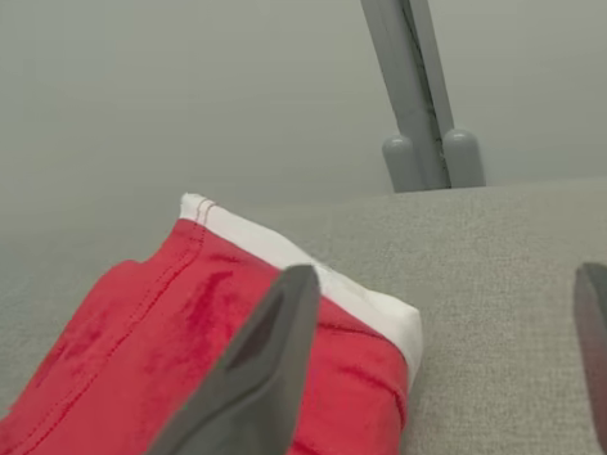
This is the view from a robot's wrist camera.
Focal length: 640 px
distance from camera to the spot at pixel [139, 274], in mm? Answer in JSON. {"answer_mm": 295}
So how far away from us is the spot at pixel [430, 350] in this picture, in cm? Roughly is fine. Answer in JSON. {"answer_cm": 28}
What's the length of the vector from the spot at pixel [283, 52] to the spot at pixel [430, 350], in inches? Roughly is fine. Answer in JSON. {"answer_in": 19}
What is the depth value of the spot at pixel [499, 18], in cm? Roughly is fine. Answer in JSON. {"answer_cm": 60}
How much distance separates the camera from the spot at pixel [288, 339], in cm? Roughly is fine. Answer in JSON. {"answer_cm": 9}
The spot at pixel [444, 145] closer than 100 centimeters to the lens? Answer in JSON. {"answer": true}
